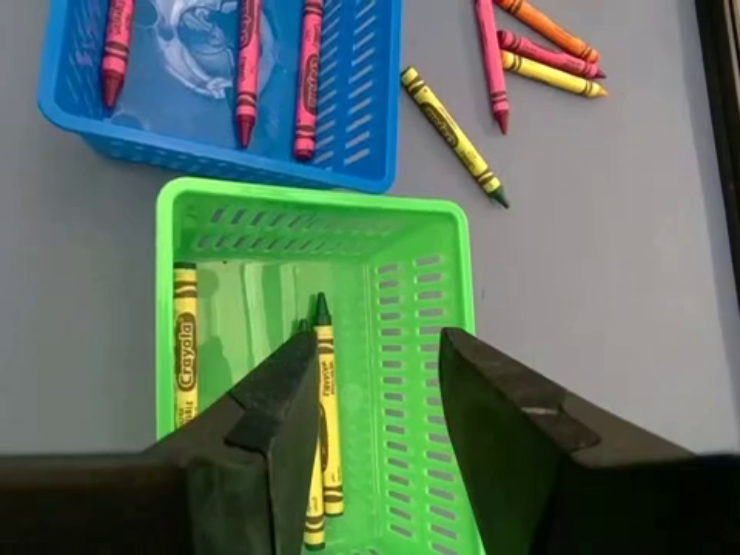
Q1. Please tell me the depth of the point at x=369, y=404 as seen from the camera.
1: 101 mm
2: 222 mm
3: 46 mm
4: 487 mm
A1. 2

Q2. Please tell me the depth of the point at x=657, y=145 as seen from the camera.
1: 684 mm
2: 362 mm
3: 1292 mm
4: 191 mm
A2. 2

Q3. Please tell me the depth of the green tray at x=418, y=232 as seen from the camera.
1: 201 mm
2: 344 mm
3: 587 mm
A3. 1

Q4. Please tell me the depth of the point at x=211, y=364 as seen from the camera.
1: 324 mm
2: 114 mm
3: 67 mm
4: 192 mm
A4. 4

